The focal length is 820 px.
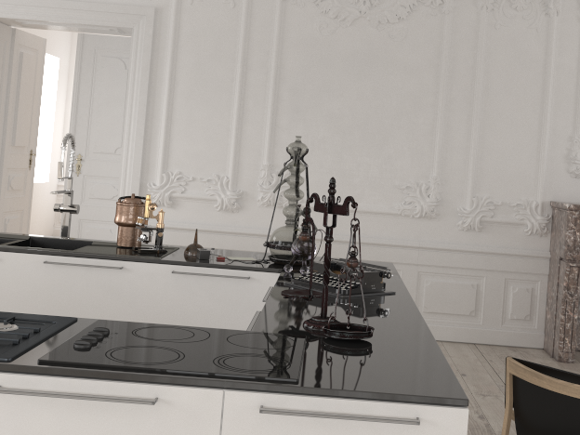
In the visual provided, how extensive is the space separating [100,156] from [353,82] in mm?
2436

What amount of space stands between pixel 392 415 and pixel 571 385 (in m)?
1.03

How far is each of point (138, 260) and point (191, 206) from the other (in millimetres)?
2947

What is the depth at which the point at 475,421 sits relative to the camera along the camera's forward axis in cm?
479

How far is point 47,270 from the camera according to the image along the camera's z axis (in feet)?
13.4

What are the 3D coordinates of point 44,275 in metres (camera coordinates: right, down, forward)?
(-1.18, 0.27, 4.08)

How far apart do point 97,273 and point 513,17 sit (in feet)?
14.2

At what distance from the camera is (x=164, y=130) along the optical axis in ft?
22.7

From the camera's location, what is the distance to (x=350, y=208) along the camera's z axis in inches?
271

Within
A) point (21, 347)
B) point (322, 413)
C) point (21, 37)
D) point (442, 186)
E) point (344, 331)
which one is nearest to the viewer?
point (322, 413)

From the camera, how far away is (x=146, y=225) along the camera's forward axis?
14.1 ft

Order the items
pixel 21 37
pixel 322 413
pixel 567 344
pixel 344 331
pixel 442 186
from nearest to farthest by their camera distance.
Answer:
pixel 322 413 < pixel 344 331 < pixel 567 344 < pixel 442 186 < pixel 21 37

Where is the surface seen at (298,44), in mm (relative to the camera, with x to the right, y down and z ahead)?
(72, -1460, 6842)

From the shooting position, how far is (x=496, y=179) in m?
6.82

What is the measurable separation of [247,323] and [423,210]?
123 inches

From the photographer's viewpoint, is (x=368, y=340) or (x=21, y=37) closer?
(x=368, y=340)

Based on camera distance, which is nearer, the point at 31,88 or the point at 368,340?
the point at 368,340

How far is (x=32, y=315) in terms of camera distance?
100 inches

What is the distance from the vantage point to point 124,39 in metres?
7.48

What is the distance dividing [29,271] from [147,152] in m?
3.00

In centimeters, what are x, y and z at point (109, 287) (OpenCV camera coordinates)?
(-86, 33, 407)

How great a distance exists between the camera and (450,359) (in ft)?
20.7
